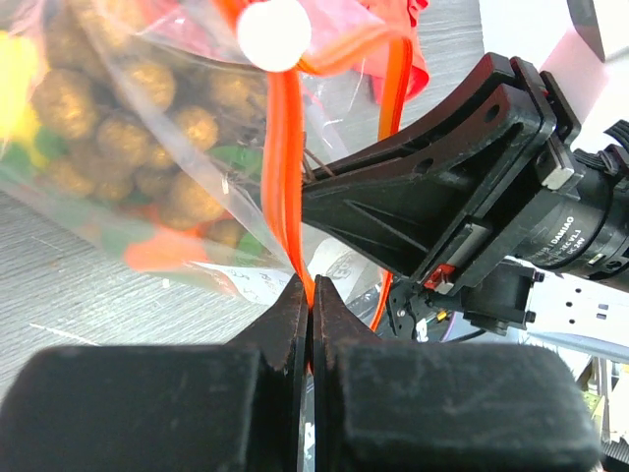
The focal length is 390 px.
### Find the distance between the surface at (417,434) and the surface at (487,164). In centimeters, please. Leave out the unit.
14.3

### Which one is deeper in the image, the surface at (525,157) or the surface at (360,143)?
surface at (360,143)

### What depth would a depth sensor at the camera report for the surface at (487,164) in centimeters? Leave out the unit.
15.1

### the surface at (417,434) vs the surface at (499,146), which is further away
surface at (499,146)

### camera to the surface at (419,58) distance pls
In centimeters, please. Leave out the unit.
49.6

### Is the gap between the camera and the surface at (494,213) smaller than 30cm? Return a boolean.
True

